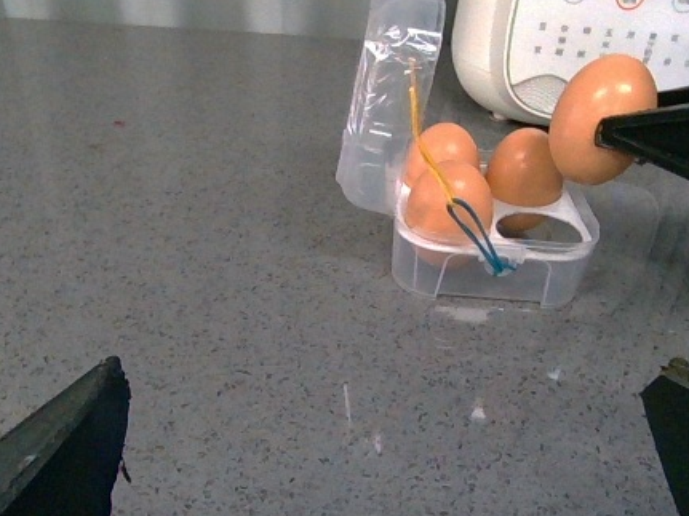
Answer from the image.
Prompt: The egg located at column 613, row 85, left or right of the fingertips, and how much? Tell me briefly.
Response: About 0.113 m to the right, I think.

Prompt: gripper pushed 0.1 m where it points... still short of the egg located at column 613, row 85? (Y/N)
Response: Y.

